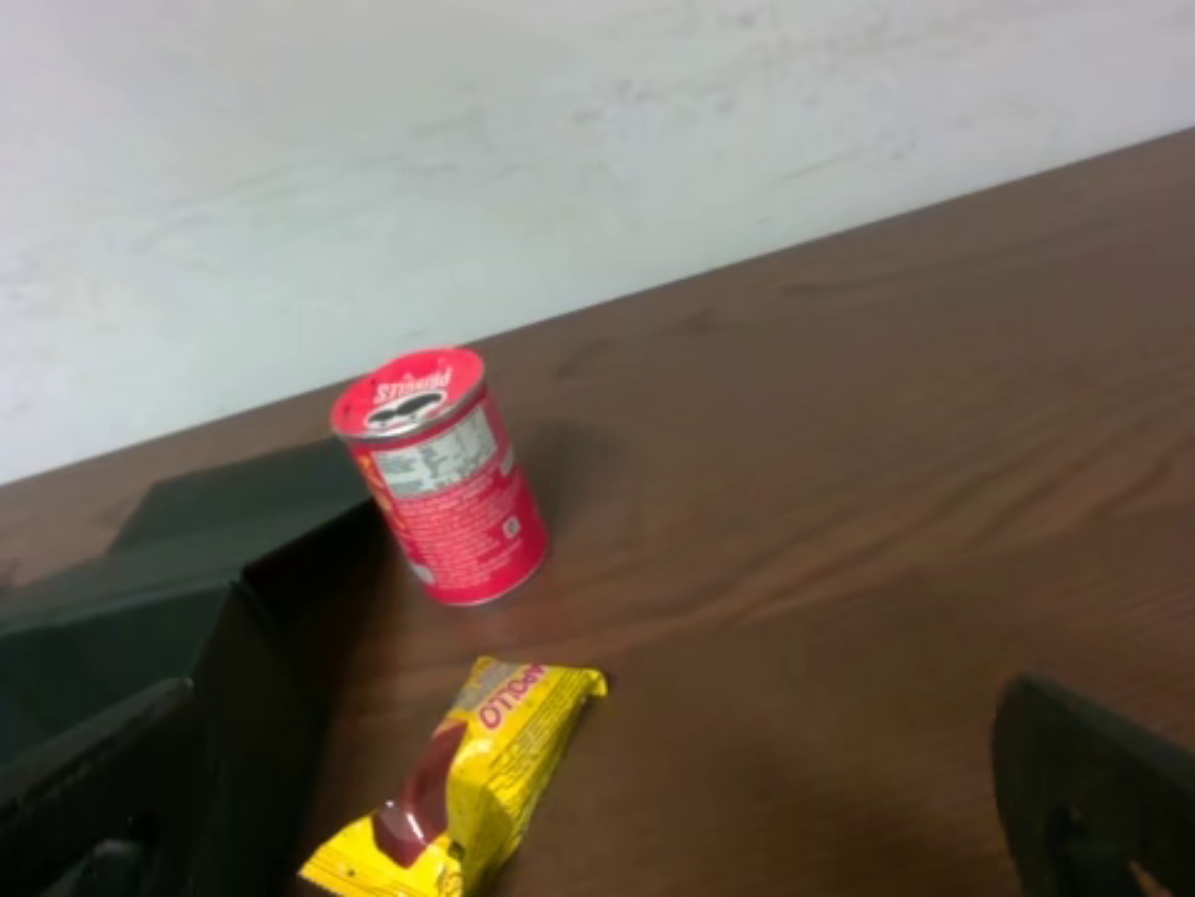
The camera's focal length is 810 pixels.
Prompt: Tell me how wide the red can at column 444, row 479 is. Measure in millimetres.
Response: ~62 millimetres.

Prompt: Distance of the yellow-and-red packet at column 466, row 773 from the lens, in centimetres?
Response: ~27.1 centimetres.

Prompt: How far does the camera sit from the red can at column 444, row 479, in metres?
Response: ~0.344 metres.

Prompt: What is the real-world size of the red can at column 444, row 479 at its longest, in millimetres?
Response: ~119 millimetres.

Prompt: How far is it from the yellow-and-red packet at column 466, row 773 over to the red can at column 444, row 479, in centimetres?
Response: ~12.2 centimetres.

